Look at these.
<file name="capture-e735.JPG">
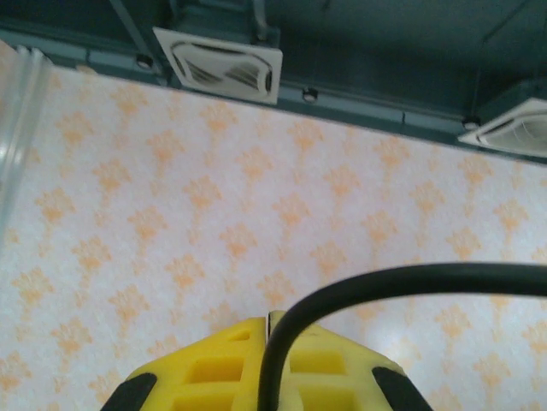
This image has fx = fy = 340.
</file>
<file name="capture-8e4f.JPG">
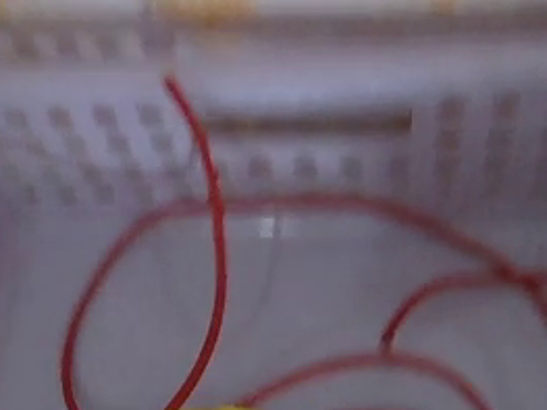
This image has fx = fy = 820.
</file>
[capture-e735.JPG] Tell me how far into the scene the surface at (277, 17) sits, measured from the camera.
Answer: 9.4 ft
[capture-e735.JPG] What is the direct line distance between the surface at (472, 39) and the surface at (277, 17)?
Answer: 5.3 ft
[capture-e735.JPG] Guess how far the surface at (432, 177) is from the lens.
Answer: 1.8 ft
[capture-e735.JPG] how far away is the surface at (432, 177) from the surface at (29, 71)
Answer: 2.1 ft
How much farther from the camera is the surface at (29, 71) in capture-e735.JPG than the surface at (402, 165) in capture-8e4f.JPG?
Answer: 0.8 ft
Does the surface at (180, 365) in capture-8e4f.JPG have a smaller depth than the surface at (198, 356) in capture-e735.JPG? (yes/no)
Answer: no
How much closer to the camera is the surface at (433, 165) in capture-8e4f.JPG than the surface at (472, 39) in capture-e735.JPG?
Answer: 8.0 ft
